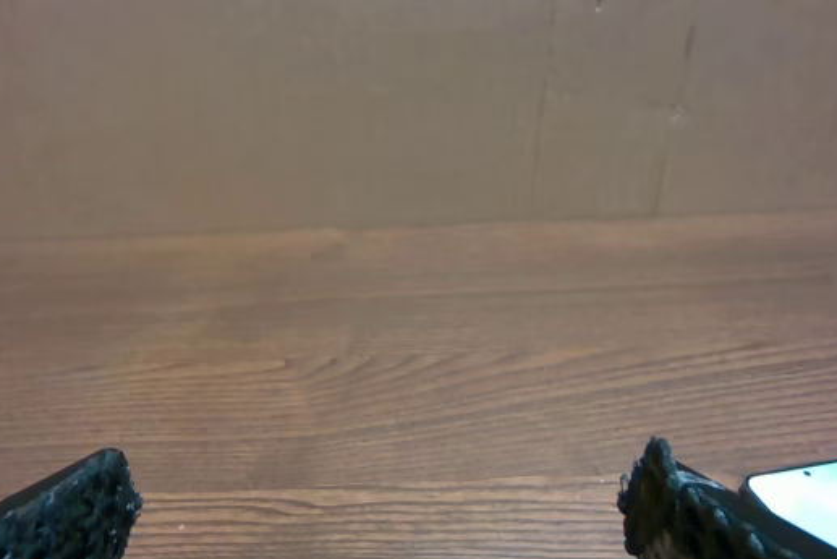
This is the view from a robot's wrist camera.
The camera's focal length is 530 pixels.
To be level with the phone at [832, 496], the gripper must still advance 5 inches.
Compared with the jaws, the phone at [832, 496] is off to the right.
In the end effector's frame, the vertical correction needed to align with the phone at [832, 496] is 6 inches down.
